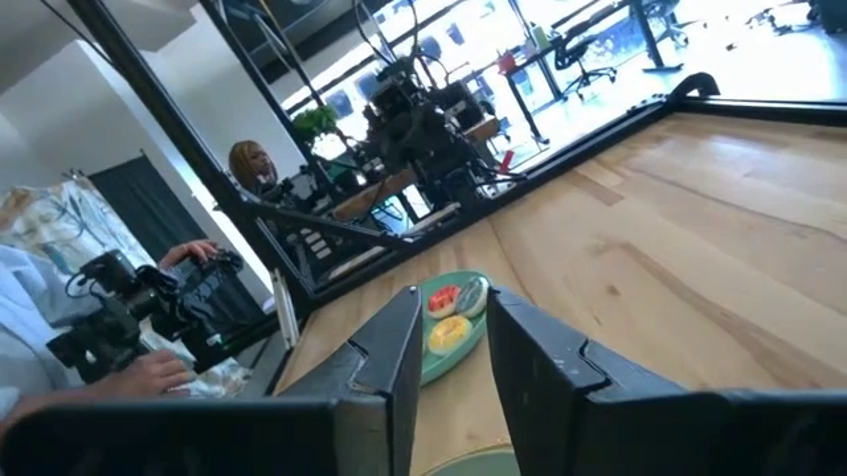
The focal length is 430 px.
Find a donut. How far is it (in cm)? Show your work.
Pixel: (451, 331)
Endpoints: (431, 352), (465, 318)
Apparent size = sqrt((465 - 431)**2 + (352 - 318)**2) = 48 px
Physical size ~ 4.9 cm
Depth = focal length * physical size / apparent size = 430 * 4.9 / 48 = 43.9 cm
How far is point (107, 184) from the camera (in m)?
3.045
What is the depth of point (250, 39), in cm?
245.9
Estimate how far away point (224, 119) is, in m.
3.561
